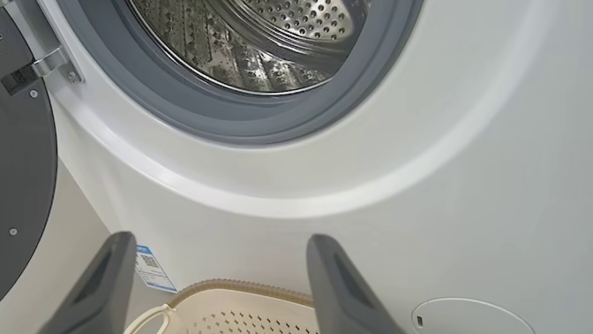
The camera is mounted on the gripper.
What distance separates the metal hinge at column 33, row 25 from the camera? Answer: 41.2cm
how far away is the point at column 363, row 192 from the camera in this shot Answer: 41.1cm
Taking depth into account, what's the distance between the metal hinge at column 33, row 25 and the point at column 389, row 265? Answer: 43.2cm
